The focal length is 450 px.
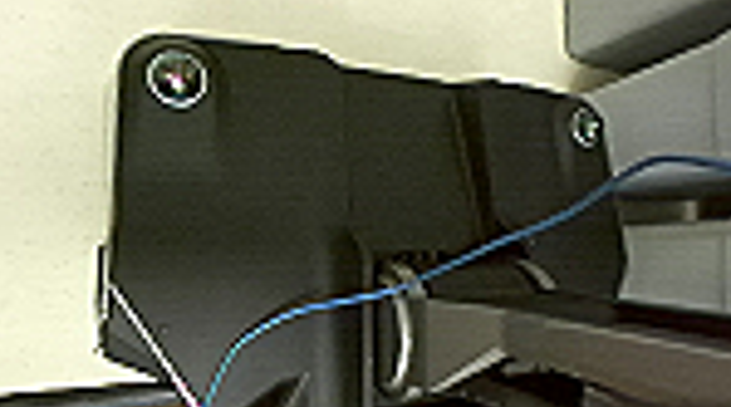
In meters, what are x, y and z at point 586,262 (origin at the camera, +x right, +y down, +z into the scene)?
(0.300, 0.080, 0.602)

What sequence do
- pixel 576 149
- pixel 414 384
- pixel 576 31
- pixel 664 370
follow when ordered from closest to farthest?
pixel 664 370, pixel 414 384, pixel 576 149, pixel 576 31

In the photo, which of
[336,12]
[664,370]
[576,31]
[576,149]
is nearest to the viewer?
[664,370]

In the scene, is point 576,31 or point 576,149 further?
point 576,31

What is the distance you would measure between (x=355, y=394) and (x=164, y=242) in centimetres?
22.4

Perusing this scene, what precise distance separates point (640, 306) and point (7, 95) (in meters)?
0.79

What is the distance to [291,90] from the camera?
18.67 inches

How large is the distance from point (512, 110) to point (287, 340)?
0.41m

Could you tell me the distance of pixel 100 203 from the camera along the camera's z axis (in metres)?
0.65

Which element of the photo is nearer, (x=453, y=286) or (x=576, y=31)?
(x=453, y=286)

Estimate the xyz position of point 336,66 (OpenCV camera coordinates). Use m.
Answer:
(-0.033, -0.154, 0.498)

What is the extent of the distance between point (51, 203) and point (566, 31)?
104.9 cm

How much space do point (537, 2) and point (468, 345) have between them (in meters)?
0.93

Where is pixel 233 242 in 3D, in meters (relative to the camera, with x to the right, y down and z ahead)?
(-0.126, 0.037, 0.423)

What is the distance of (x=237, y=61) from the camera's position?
0.46 meters

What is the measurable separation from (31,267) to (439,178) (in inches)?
22.27

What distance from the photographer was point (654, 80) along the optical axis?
72.3 centimetres

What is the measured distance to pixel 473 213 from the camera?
1.876 ft

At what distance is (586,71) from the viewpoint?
1.05m

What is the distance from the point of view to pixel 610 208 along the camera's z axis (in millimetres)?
642

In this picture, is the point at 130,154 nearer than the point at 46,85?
Yes

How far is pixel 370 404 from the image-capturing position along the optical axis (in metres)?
0.40

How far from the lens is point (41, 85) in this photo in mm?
635
